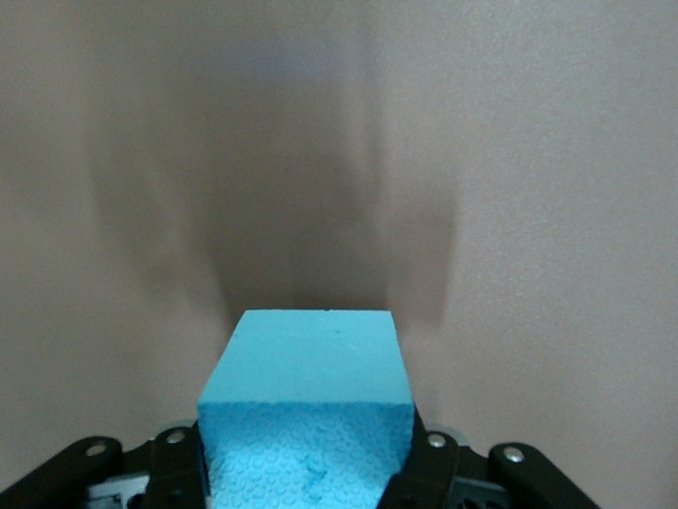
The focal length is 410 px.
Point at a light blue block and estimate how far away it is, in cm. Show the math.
Position in the image: (307, 408)
Edge pixels: (198, 409), (413, 409)
Apparent size = 413 - 198 = 215 px
Actual size ≈ 5.7 cm
Distance from the camera = focal length × actual size / apparent size = 410 × 5.7 / 215 = 10.9 cm
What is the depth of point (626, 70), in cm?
13.3
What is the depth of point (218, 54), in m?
0.15
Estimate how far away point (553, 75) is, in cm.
13.7
